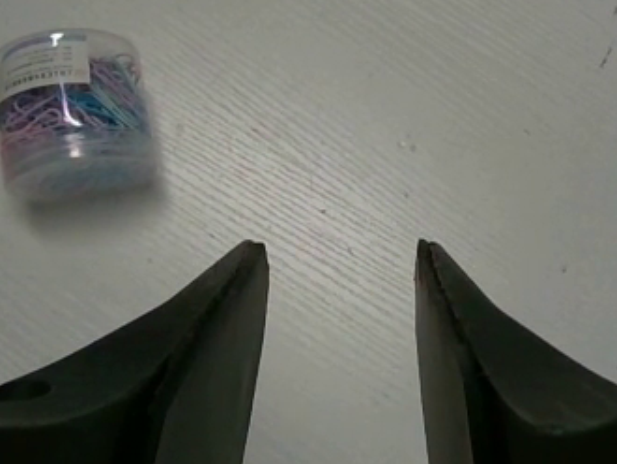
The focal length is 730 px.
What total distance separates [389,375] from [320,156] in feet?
0.339

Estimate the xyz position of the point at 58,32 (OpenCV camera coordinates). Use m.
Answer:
(-0.095, -0.076, 0.283)

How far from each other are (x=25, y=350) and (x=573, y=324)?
240mm

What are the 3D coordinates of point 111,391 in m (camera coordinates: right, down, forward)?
(-0.020, 0.016, 0.078)

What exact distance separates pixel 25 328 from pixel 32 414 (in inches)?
10.56

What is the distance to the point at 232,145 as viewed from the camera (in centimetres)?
33.8

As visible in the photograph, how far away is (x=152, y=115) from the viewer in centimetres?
33.8

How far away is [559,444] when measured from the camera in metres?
0.042

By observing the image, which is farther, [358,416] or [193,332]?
[358,416]

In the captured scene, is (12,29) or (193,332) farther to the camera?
(12,29)

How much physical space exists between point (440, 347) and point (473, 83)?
270 mm

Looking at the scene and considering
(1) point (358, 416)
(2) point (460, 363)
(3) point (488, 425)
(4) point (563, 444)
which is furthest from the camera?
(1) point (358, 416)

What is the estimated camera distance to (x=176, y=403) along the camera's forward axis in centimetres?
8.4

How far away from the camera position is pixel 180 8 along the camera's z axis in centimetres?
34.8

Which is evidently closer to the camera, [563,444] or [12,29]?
[563,444]

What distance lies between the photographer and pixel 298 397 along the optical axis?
32.1 centimetres

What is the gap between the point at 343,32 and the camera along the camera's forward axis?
1.154 feet

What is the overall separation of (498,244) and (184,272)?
0.471ft

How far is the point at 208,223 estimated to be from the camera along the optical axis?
0.331 m

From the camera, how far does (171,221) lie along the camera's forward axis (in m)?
0.330

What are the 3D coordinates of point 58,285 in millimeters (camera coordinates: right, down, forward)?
(-105, 22, 322)

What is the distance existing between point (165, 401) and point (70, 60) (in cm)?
22.9

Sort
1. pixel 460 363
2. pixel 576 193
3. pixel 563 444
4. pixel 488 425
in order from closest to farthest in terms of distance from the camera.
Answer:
1. pixel 563 444
2. pixel 488 425
3. pixel 460 363
4. pixel 576 193
